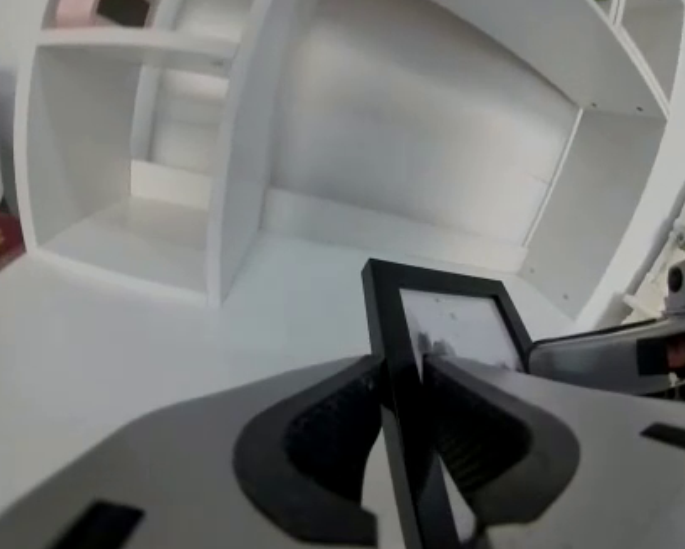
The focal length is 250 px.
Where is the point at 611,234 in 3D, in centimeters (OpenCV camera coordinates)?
(57.0, -6.5, 35.1)

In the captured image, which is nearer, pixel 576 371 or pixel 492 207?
pixel 576 371

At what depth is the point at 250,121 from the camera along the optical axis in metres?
0.239

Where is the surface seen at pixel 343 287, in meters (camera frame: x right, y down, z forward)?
(0.001, 0.020, 0.384)

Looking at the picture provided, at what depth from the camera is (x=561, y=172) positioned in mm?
475

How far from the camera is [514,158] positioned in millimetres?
481

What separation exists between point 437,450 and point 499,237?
64.7 cm

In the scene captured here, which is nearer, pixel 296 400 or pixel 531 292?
pixel 296 400

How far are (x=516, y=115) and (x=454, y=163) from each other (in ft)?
0.668

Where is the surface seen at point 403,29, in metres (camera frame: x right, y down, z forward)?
(0.095, -0.466, 0.340)

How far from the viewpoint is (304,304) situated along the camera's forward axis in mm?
331

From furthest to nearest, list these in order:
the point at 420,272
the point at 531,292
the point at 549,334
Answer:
the point at 531,292, the point at 549,334, the point at 420,272

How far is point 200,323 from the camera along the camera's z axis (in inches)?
10.29

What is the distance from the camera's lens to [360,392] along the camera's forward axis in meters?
0.102

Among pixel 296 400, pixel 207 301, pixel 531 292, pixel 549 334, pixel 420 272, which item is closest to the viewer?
pixel 296 400

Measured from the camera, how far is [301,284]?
36.6 cm

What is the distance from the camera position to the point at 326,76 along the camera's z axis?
0.394 meters

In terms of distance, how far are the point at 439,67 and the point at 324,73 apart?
0.761ft

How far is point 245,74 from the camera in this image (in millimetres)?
174

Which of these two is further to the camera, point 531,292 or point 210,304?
point 531,292

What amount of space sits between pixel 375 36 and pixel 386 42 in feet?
0.086

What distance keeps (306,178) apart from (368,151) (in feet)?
0.457

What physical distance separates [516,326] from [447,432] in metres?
0.082
